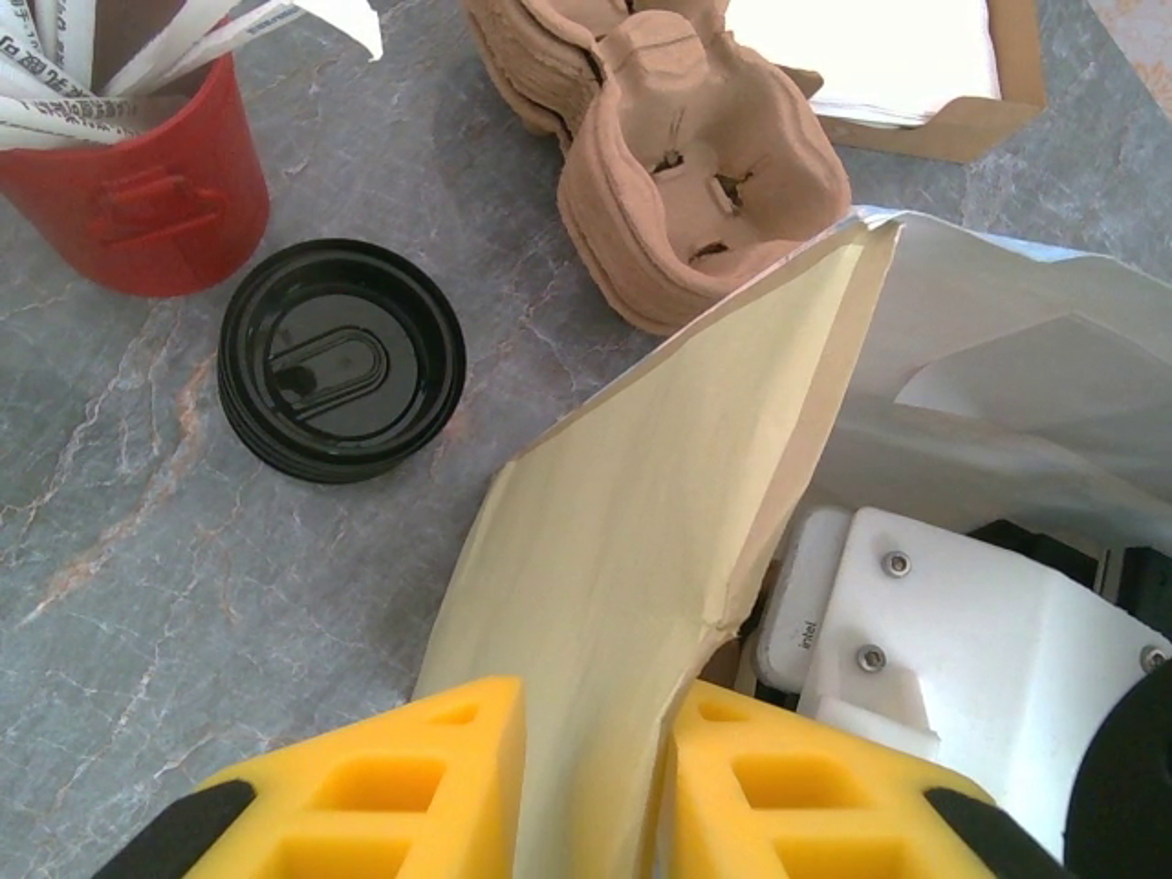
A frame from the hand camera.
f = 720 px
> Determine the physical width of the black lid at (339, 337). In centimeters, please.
Roughly 9.0 cm.
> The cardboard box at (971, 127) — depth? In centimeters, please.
Around 41.4 cm.
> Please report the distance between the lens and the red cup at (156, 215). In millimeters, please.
It's roughly 242 mm from the lens.
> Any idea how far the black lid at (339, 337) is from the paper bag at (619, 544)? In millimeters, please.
Roughly 212 mm in a straight line.
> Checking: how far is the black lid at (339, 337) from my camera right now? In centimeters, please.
About 28.7 cm.
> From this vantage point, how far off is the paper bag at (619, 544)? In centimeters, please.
11.0 cm from the camera.
